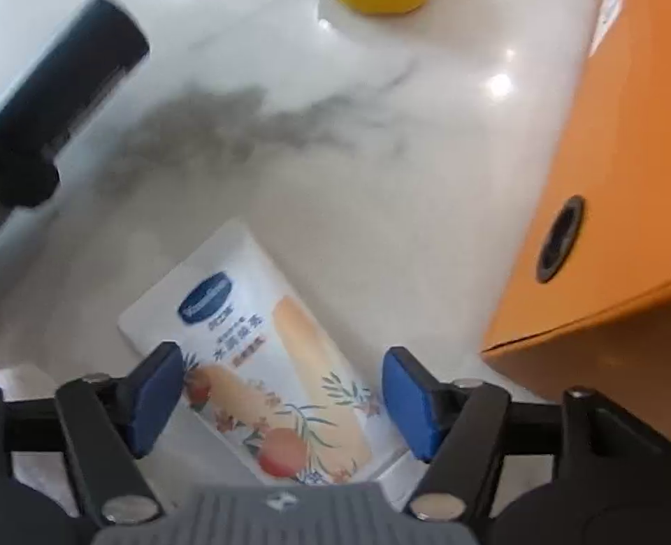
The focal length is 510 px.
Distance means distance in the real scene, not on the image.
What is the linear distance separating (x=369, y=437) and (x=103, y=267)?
108mm

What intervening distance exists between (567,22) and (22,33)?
10.08 inches

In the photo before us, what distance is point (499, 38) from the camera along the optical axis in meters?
0.198

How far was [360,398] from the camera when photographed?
0.157 meters

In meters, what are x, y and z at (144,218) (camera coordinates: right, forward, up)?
(-0.069, 0.179, 0.019)

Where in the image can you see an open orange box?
[658, 155]

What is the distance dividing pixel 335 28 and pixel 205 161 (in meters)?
0.077

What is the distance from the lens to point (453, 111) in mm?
189

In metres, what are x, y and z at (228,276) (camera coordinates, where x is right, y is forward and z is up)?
(-0.035, 0.168, -0.001)

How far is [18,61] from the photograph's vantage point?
7.64 inches

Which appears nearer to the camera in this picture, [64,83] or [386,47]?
[64,83]

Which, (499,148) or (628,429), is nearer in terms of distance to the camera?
(628,429)

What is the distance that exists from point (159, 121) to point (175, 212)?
0.039 meters

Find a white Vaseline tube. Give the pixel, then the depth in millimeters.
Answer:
[256, 358], 160 millimeters

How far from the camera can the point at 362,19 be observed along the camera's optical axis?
198 mm

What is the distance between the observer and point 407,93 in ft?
0.625

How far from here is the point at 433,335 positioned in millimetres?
169

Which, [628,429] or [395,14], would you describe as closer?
[628,429]

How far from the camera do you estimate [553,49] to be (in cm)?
19.8
